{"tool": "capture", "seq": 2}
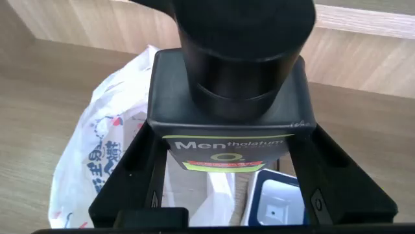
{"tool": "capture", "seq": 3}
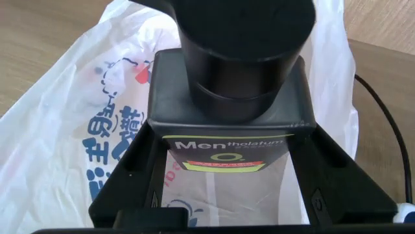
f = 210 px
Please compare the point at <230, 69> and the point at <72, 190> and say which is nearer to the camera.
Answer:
The point at <230, 69>.
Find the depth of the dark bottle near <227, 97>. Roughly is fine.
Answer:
61 mm.
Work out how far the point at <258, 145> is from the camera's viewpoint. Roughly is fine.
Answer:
94 mm.
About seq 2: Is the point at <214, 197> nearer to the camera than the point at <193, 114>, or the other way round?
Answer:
The point at <193, 114>.
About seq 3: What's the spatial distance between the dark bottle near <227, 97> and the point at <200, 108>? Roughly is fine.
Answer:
17 mm.
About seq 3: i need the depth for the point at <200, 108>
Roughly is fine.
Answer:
76 mm.
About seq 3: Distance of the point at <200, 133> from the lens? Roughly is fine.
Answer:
83 mm.
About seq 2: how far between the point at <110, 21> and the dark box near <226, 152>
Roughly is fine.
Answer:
454 mm.
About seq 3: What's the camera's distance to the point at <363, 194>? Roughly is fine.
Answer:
69 mm.
